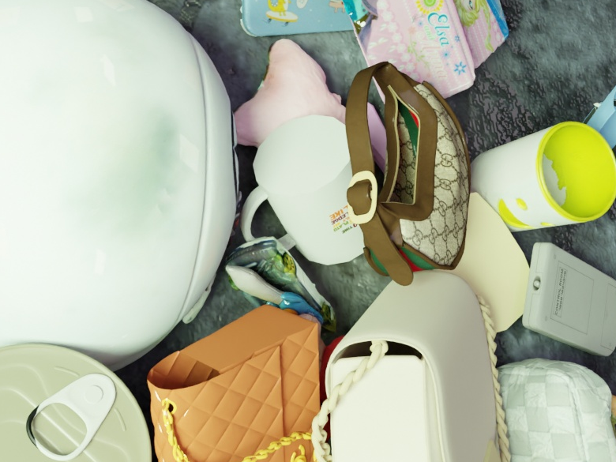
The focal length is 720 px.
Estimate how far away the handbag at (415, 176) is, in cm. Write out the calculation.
Endpoints: (394, 66), (398, 284)
Physical size ≈ 15.7 cm
Size in the image = √((398 − 394)² + (284 − 66)²) = 218 px
Distance = focal length × physical size ÷ size in the image = 720 × 15.7 ÷ 218 = 51.9 cm
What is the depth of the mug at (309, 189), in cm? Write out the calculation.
Endpoints: (313, 115), (313, 262)
Physical size ≈ 11.1 cm
Size in the image = 262 − 115 = 147 px
Distance = focal length × physical size ÷ size in the image = 720 × 11.1 ÷ 147 = 54.4 cm
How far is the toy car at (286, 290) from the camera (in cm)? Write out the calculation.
Endpoints: (260, 237), (327, 331)
Physical size ≈ 8.8 cm
Size in the image = √((327 − 260)² + (331 − 237)²) = 115 px
Distance = focal length × physical size ÷ size in the image = 720 × 8.8 ÷ 115 = 55.1 cm
